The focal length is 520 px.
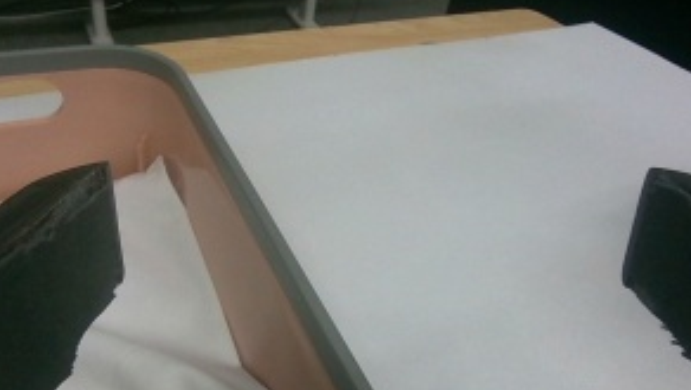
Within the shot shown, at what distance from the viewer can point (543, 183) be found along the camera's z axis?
378mm

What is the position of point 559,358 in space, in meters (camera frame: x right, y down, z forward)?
(0.108, 0.082, 0.268)

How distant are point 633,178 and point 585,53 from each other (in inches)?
9.55

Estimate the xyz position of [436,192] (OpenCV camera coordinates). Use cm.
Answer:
(6.1, -0.2, 35.2)

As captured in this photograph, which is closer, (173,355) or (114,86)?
(173,355)

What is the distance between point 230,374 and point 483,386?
0.391 ft

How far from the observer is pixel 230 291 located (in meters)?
0.220

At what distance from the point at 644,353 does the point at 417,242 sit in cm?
13.1

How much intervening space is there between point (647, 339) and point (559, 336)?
5.2cm

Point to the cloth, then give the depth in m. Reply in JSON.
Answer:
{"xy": [143, 355], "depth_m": 0.218}

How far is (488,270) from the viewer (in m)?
0.304

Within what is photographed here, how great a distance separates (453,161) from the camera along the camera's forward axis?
1.252 ft

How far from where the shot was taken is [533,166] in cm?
39.2

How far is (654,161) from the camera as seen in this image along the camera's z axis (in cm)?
42.9

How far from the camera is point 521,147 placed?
0.412 meters

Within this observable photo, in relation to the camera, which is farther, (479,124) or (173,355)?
(479,124)

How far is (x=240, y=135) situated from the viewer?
36.1 centimetres
